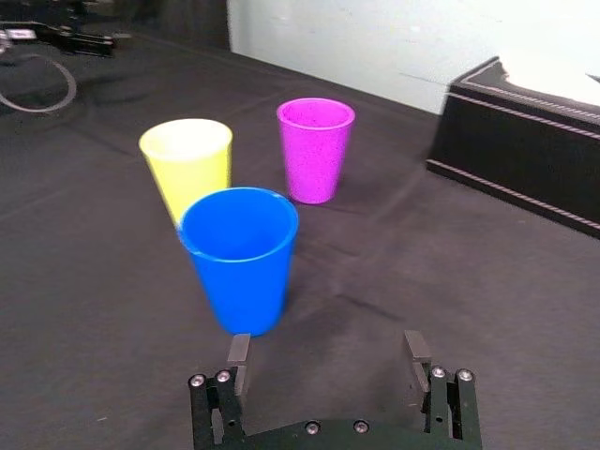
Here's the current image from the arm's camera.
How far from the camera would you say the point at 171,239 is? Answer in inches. Its depth is about 12.1 in.
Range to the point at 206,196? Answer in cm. Its depth is about 21.6 cm.
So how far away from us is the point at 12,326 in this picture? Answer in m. Somewhere near 0.240 m.
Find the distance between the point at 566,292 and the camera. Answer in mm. Somewhere near 279 mm.
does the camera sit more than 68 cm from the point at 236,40 yes
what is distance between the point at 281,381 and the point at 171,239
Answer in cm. They're about 15.6 cm apart.
